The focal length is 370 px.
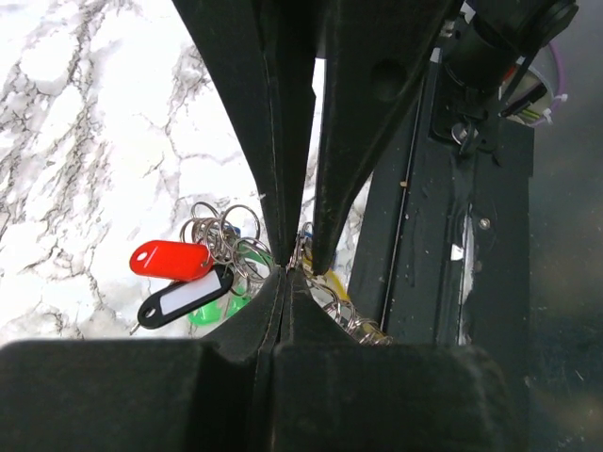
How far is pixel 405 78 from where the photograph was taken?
0.075 meters

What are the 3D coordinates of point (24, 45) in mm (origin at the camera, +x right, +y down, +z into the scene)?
(-273, -180, 356)

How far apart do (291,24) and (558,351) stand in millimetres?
349

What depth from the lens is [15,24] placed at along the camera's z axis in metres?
0.363

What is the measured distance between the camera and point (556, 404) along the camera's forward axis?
295mm

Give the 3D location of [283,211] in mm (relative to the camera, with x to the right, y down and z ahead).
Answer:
(-7, -6, 118)

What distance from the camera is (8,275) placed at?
0.907 feet

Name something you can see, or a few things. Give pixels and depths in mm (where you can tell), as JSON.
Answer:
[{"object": "red tag", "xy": [172, 259], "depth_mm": 183}, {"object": "keys", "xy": [330, 287]}, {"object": "keyring", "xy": [226, 235]}]

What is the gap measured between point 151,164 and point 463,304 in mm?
300

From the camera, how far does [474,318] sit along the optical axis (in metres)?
0.313

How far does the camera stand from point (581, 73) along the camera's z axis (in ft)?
1.468

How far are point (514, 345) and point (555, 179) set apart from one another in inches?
7.35

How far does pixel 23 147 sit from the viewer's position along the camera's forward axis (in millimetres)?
316

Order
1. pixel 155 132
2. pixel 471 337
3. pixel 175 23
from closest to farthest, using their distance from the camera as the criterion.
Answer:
pixel 471 337
pixel 155 132
pixel 175 23

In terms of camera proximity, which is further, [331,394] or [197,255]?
[197,255]

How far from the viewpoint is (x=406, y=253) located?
0.332 m

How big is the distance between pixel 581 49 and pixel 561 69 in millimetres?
58

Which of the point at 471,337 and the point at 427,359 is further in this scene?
the point at 471,337
